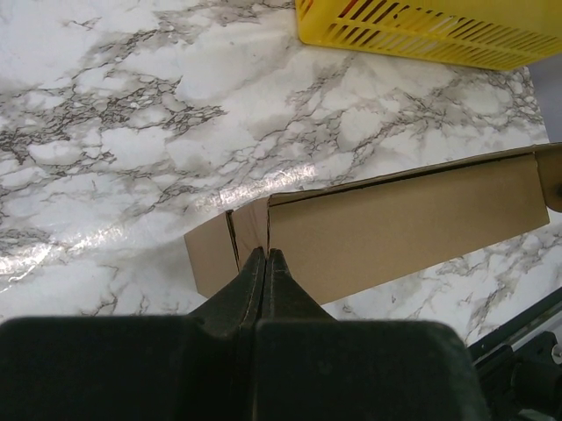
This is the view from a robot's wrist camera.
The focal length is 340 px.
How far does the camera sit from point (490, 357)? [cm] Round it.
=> Approx. 49 cm.
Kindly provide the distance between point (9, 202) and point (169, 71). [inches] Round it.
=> Approx. 8 in.
